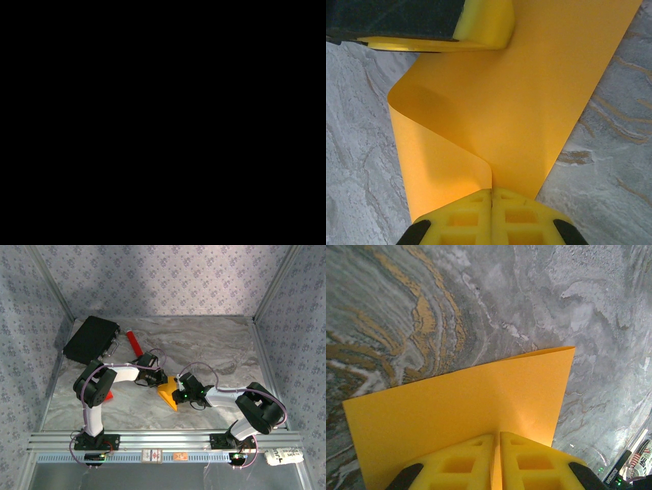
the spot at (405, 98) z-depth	12.3 cm.
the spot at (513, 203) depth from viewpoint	7.5 cm.
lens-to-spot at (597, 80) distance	8.2 cm.
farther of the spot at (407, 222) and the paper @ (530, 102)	The spot at (407, 222).
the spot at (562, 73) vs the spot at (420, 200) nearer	The spot at (562, 73).
